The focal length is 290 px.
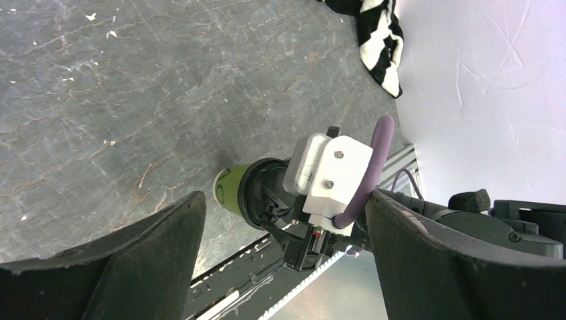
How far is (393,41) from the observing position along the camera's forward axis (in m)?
0.681

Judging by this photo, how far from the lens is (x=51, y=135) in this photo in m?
0.302

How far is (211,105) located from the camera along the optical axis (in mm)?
417

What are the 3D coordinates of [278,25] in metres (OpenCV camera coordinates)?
(-0.016, -0.233, 0.494)

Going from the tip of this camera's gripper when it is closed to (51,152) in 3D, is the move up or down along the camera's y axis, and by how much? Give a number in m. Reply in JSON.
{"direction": "up", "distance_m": 0.028}

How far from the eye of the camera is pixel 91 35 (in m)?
0.324

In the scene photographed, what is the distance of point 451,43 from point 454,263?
718 millimetres

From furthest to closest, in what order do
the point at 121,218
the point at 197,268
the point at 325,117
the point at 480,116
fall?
the point at 480,116
the point at 325,117
the point at 197,268
the point at 121,218

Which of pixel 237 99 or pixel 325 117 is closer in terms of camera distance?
pixel 237 99

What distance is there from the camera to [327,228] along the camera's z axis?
0.176m

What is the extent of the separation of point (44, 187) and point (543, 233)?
1.446 feet

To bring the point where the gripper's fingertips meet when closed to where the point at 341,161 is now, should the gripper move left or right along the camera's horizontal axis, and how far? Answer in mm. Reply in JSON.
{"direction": "right", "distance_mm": 35}

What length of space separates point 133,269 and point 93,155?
1.006ft

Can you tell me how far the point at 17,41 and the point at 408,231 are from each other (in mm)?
390

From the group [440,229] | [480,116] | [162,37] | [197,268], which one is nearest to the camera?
[440,229]

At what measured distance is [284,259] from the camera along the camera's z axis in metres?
0.226

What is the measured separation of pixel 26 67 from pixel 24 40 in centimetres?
2.6

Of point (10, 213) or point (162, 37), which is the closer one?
point (10, 213)

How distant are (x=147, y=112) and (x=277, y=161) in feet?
0.578

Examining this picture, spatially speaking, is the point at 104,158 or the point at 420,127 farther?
the point at 420,127

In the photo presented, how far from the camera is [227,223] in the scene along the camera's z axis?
0.433 meters

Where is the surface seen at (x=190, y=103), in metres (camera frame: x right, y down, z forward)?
(-0.134, -0.079, 0.397)

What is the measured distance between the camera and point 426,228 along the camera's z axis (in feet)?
0.306

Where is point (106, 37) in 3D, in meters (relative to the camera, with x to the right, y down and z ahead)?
(-0.212, -0.145, 0.334)

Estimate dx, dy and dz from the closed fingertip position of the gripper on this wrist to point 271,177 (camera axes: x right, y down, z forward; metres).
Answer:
(-0.017, 0.000, 0.193)

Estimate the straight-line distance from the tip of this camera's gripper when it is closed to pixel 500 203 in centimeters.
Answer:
17.8

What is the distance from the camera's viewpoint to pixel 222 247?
428 millimetres
